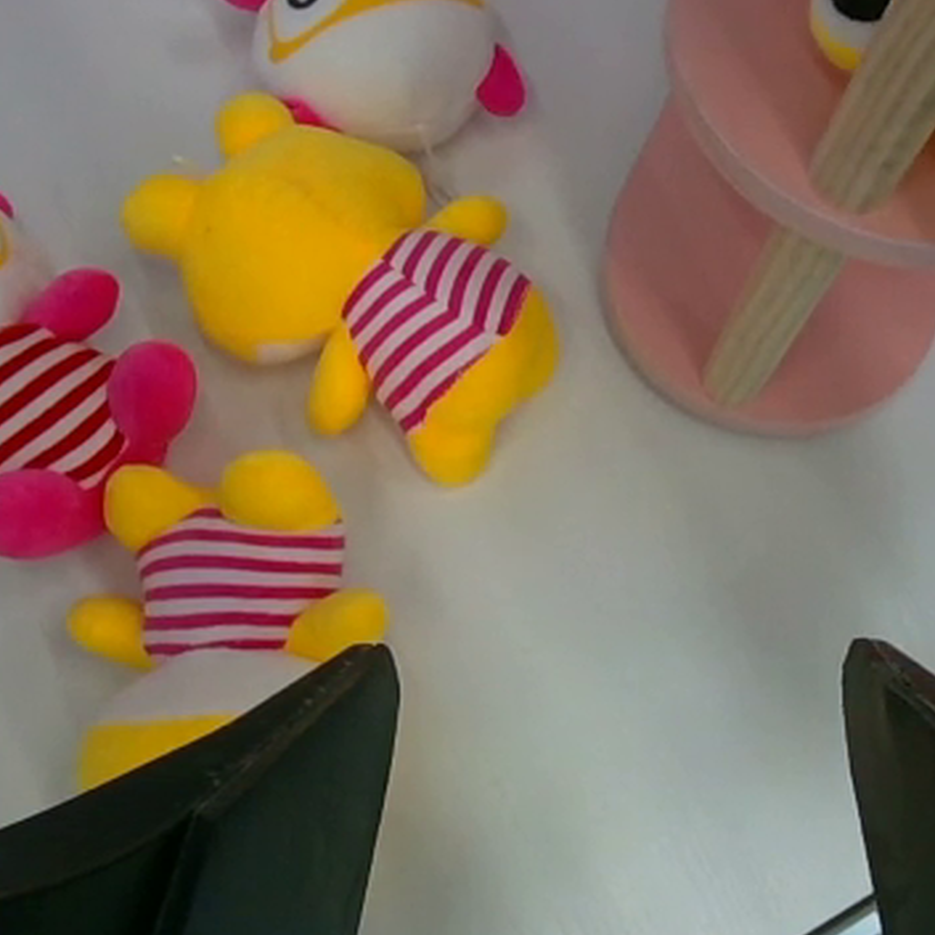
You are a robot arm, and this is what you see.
Relative to my fingertips, how far to the side is the yellow stuffed toy near x=305, y=245 in cm?
Answer: left: 14
Relative to my fingertips, how far to the side is the striped shirt near x=441, y=297 in cm?
Answer: left: 8
Robot self-check: advance 18 centimetres in gripper direction; still short of the yellow stuffed toy near x=305, y=245? True or false?
Answer: True
What's the camera depth reading for the striped shirt near x=441, y=297 in cm? Digits only.
Answer: 44
